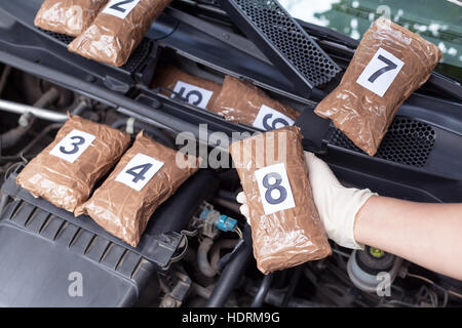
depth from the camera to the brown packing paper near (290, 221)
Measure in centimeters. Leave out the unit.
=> 83.7
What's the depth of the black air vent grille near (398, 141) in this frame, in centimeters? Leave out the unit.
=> 93.5
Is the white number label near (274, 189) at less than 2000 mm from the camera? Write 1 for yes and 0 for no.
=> 1
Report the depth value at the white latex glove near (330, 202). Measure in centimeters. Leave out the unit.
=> 89.4
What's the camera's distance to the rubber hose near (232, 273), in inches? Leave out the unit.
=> 36.5
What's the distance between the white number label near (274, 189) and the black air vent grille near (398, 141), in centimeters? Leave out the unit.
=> 21.6
